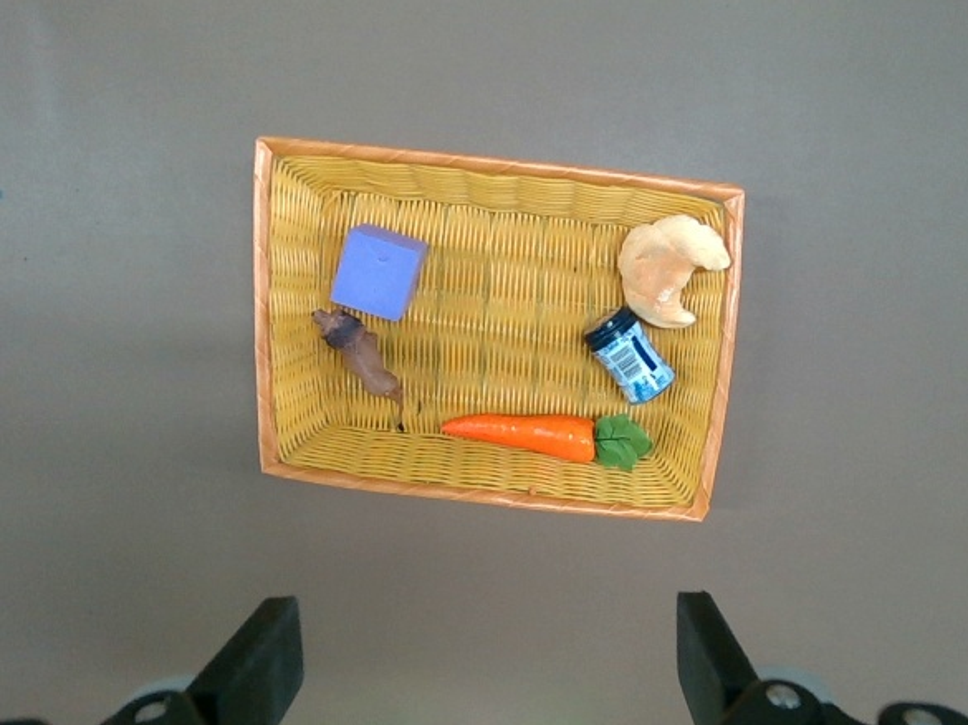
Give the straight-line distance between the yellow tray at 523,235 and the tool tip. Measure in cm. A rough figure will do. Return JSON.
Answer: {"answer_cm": 44}
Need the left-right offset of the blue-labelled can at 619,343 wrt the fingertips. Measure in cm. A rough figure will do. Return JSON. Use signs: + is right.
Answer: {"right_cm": 9}
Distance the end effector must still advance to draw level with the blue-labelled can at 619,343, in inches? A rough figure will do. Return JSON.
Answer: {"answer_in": 15}
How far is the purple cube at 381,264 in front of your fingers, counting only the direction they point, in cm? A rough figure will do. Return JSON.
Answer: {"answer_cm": 36}
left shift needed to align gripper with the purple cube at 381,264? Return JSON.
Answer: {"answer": true}
